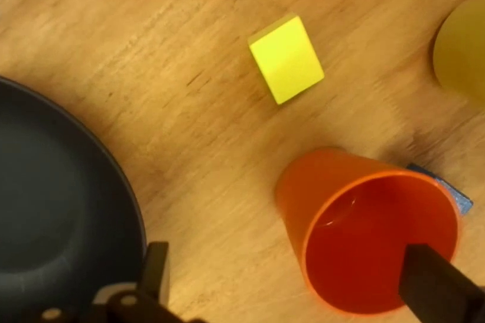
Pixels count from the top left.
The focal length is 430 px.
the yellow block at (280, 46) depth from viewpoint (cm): 22
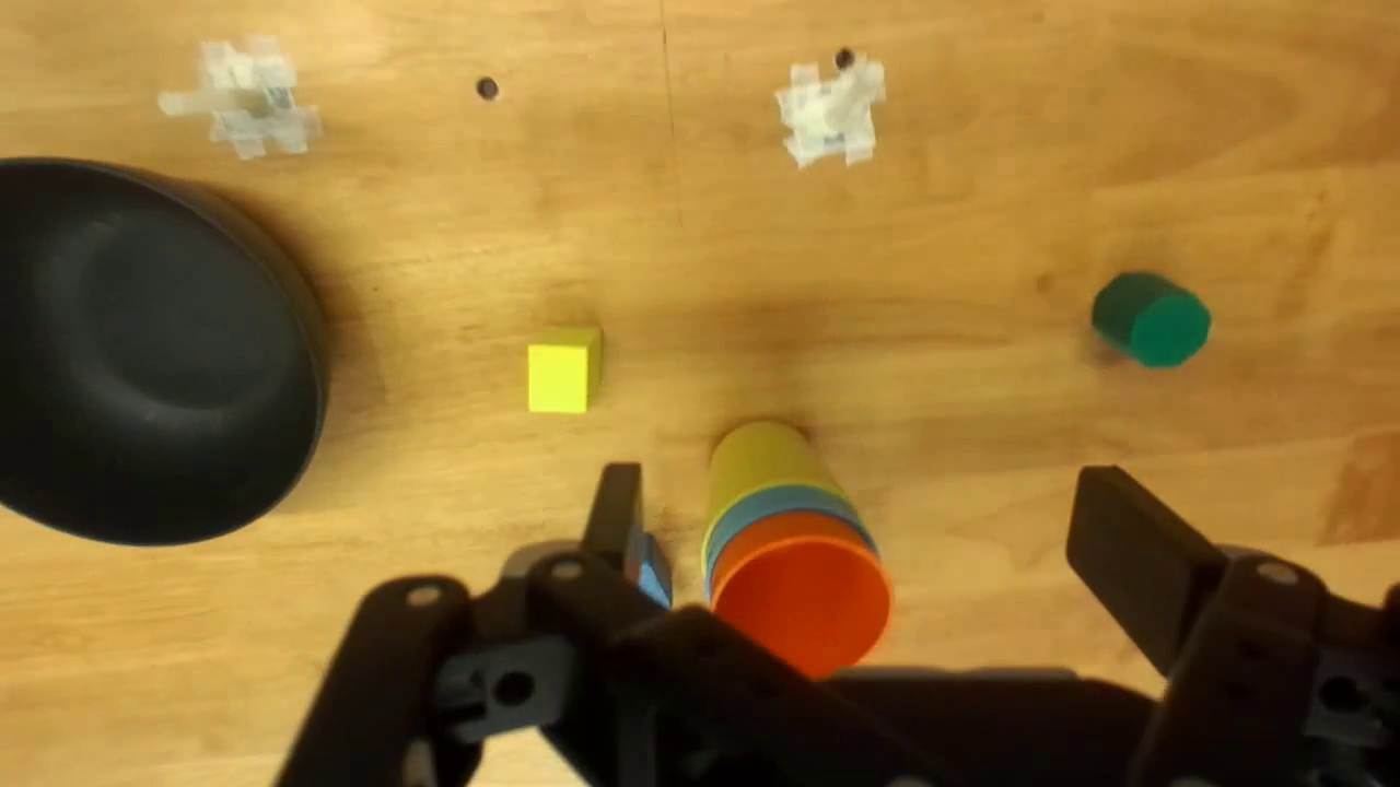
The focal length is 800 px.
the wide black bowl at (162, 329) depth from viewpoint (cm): 39
